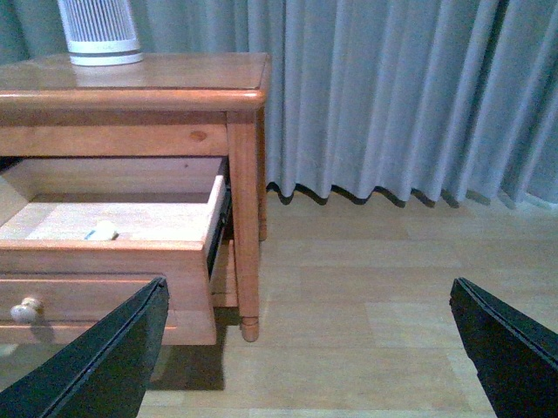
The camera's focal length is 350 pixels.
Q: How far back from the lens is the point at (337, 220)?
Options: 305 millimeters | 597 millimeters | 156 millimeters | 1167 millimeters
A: 1167 millimeters
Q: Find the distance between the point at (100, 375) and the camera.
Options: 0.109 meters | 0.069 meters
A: 0.069 meters
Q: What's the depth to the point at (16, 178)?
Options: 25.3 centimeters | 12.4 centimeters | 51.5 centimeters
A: 51.5 centimeters
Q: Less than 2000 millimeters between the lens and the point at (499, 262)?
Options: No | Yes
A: Yes
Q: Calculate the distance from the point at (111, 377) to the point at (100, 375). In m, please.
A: 0.004 meters
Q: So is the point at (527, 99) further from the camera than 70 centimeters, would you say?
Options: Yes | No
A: Yes
